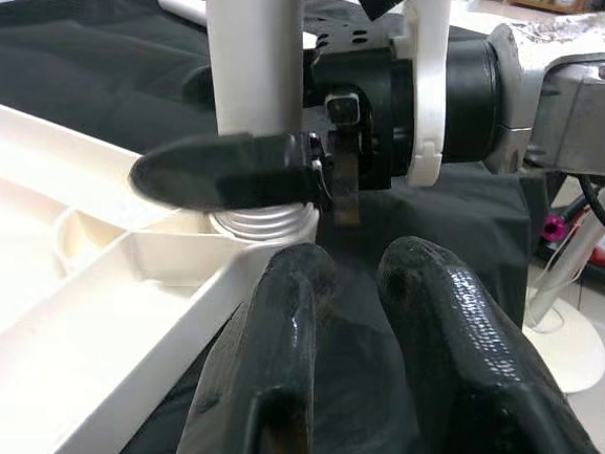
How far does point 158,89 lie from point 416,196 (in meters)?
0.222

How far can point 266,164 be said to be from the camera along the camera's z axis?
0.149 metres

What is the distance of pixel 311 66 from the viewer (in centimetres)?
17.0

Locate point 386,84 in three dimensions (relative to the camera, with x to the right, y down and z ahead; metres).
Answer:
(0.029, -0.049, 0.145)

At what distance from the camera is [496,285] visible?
9.05 inches

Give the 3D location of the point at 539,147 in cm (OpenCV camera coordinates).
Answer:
(8.9, -3.0, 15.6)

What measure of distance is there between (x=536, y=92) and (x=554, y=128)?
0.057ft

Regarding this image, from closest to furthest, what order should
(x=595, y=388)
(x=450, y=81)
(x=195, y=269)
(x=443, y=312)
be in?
(x=443, y=312) < (x=450, y=81) < (x=195, y=269) < (x=595, y=388)

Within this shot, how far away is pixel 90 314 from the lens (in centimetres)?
18.3

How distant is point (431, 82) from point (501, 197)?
169mm

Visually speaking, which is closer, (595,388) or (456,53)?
(456,53)

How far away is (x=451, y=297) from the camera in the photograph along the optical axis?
0.220 feet

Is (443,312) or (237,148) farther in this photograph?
(237,148)

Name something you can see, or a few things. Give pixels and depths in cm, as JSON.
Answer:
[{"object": "table leg", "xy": [255, 58], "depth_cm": 15.3}]

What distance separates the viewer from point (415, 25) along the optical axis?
0.136 metres

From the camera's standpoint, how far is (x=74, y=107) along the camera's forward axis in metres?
0.328

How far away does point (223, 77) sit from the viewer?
0.527 feet

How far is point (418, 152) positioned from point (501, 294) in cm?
12.3
